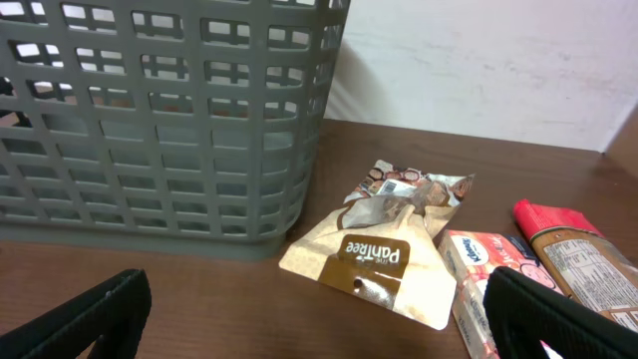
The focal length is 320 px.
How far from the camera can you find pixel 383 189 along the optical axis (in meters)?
0.42

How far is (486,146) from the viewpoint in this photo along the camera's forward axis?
58.9 cm

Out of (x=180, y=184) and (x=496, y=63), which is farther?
(x=496, y=63)

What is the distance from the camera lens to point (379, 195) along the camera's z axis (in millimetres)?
400

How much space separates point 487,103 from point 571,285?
1.232 feet

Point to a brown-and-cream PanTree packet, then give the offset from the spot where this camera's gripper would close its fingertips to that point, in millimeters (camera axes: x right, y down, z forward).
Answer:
[380,264], offset (58, 43, 195)

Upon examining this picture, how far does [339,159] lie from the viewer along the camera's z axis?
0.49 metres

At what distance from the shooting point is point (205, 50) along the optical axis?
17.6 centimetres

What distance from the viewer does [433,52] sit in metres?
0.55

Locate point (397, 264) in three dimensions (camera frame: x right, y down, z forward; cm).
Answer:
(7.2, 7.7, 28.6)

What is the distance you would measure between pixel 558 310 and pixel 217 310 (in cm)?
25.1

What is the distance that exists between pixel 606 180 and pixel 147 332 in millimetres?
687

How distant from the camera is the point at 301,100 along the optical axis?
207 mm

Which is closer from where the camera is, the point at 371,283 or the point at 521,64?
the point at 371,283

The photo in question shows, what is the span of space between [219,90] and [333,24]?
0.253 ft

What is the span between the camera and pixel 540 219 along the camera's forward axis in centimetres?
37.0

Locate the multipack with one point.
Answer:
[485, 272]

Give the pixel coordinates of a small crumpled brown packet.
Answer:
(413, 187)

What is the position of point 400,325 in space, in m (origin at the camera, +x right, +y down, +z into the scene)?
(0.071, 0.124, 0.270)

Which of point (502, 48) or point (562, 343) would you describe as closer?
point (562, 343)
